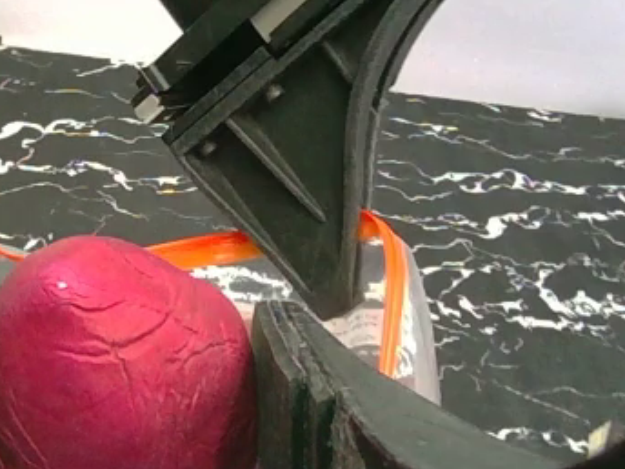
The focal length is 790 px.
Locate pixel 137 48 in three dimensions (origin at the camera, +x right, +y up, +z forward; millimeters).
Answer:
(-172, 182, 751)

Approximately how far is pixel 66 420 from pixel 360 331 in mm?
173

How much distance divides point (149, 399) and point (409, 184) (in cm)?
62.2

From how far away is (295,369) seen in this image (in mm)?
108

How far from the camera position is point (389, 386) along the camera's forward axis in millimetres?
102

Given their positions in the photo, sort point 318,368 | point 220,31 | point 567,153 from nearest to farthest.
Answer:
point 318,368, point 220,31, point 567,153

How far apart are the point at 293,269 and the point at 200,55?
0.266ft

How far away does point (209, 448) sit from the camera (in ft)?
0.398

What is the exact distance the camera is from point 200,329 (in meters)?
0.124

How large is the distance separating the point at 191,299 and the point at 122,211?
0.494 m

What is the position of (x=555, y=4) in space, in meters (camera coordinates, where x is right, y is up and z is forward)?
(0.230, 0.224, 0.813)

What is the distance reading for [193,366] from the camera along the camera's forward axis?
0.120 meters

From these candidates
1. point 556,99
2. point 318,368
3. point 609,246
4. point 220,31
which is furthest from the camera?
point 556,99

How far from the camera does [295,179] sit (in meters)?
0.262

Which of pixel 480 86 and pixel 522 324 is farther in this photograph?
pixel 480 86

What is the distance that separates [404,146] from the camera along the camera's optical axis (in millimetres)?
760

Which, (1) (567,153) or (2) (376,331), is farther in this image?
(1) (567,153)

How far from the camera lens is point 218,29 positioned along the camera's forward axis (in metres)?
0.234

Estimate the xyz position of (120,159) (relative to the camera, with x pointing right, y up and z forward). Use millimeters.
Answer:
(-160, 63, 641)

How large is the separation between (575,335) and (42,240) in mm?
416

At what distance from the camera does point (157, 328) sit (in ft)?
0.388

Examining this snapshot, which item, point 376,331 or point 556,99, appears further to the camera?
point 556,99

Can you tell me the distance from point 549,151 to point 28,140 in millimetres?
500
